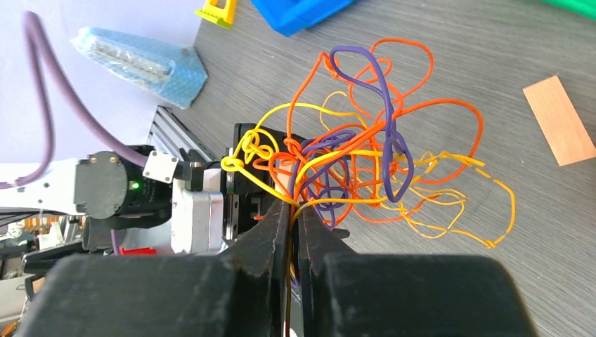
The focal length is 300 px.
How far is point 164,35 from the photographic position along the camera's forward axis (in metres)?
0.692

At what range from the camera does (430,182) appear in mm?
329

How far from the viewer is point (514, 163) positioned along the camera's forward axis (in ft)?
0.933

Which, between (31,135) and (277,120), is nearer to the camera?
(277,120)

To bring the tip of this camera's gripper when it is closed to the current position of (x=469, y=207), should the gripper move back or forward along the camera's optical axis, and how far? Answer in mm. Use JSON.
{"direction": "forward", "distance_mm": 157}

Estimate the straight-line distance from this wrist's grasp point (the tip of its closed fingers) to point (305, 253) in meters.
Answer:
0.069

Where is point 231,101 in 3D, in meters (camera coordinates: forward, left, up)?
(0.576, 0.129, 0.129)

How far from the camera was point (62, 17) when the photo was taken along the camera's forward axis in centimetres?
56.5

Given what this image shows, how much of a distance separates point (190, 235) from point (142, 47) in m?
0.501

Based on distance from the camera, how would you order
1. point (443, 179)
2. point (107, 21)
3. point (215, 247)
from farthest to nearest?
point (107, 21), point (443, 179), point (215, 247)

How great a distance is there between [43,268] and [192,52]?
2.380 feet

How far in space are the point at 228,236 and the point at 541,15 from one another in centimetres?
34.7

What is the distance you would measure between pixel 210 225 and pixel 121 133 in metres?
0.671

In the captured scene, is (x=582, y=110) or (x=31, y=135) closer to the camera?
(x=582, y=110)

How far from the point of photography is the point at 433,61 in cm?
33.7

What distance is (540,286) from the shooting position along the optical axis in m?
0.266

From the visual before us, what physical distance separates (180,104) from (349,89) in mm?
423

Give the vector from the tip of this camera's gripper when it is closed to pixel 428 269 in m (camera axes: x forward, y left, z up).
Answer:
(-0.116, -0.017, 0.006)

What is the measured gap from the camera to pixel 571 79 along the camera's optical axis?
26.1 centimetres

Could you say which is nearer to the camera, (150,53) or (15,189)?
(15,189)

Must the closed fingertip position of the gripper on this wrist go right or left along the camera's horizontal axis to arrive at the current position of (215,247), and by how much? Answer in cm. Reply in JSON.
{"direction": "left", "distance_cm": 5.6}

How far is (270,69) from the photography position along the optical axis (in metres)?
0.510

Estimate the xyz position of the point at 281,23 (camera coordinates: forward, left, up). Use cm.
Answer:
(41.9, 2.5, 20.2)

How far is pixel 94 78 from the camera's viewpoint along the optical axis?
648 millimetres

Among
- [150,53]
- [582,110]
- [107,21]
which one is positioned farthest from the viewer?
[107,21]

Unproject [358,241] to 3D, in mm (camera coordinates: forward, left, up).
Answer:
(386, -74, -91)

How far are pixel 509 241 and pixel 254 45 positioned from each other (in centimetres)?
47.5
